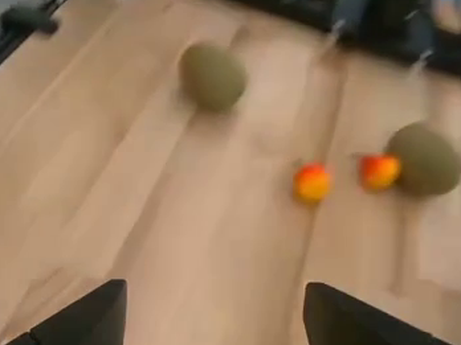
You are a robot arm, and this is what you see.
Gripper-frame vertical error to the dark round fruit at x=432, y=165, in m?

Down: 0.029 m.

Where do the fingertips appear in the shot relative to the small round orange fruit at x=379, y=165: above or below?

Below.

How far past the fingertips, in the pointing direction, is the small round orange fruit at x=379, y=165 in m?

0.286 m.

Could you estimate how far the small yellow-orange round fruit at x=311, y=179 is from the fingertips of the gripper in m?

0.284 m.

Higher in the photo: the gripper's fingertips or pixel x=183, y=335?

The gripper's fingertips.

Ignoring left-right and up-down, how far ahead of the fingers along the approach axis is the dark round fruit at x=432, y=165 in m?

0.280 m.

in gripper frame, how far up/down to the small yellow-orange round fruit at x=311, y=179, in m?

Down: 0.037 m.

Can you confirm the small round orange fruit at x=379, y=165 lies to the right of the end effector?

Yes.

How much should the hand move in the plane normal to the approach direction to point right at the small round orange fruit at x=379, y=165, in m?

Right: 0.164 m, then down: 0.030 m.

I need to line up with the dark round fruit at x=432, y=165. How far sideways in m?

Right: 0.209 m.

